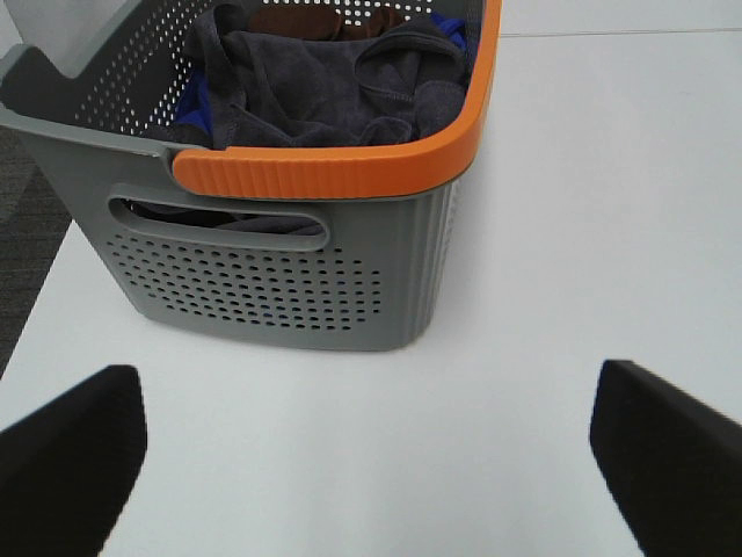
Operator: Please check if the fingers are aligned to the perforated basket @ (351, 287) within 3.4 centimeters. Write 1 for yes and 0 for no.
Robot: 0
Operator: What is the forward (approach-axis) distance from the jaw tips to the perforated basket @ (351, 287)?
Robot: Still 209 millimeters.
